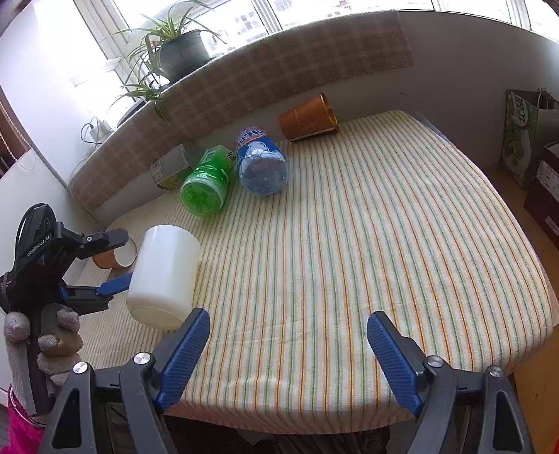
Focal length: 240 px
<question>Tell me the distance between pixel (196, 262) and pixel (405, 303). I need it in centimeters.</question>
<answer>21.7 cm</answer>
<question>Does pixel (300, 182) lie farther from the camera than pixel (368, 393)?</question>
<answer>Yes</answer>
<question>What depth does the camera see pixel (405, 303) at, in centimeters?</question>
<answer>16.1 cm</answer>
<question>How far back from the lens is pixel (321, 233), in centimeters?</question>
<answer>24.3 cm</answer>
<question>Okay, pixel (209, 257) versus pixel (154, 232): which one's closer to the camera?</question>
<answer>Pixel (154, 232)</answer>
<question>What is the distance between the camera and pixel (196, 262), in centimeters?</question>
<answer>25.6 cm</answer>
<question>Estimate the true distance between pixel (300, 182) and pixel (321, 233). I need it in centimeters.</question>
<answer>10.3 cm</answer>
<question>Estimate, in the real 3D scene, the distance from pixel (368, 393) to pixel (209, 257). I need it in centimeters.</question>
<answer>23.2 cm</answer>
